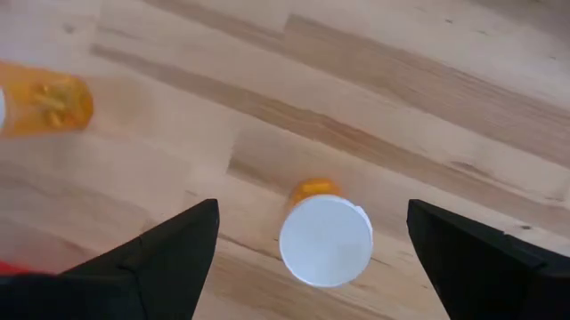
Let's figure out how wide the white cap at (325, 238) is. (in cm)
=> 4.4 centimeters
What's the depth of the white cap at (325, 238) in this frame? (in cm)
=> 13.6 centimeters
How far into the scene is the orange bottle at (46, 100), counting from the camera? (in cm)
=> 16.1 centimeters
